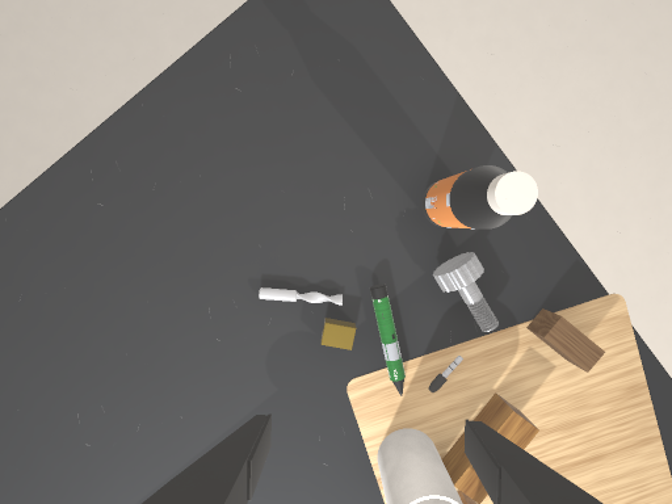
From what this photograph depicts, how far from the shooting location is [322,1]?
1.292 feet

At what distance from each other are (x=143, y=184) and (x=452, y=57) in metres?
1.21

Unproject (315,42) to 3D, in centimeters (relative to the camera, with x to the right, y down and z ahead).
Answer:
(-2.1, -22.0, 39.7)

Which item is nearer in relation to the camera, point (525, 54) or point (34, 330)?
point (34, 330)

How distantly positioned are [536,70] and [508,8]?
0.733ft

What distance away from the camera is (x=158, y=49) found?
1248 millimetres

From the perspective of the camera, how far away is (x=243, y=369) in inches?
16.69

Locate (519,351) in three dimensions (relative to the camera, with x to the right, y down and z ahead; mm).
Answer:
(208, 113, 429)

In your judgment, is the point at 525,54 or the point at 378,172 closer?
the point at 378,172

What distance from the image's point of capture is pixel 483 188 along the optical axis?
0.28m

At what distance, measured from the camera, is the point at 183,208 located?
40.7 centimetres

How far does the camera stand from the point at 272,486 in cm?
43.6

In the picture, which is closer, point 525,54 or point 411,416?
point 411,416

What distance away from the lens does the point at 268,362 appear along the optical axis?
424 mm

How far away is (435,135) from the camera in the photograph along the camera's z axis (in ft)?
1.34

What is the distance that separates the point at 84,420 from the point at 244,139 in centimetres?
36.1

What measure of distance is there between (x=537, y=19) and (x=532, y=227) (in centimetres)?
123.0
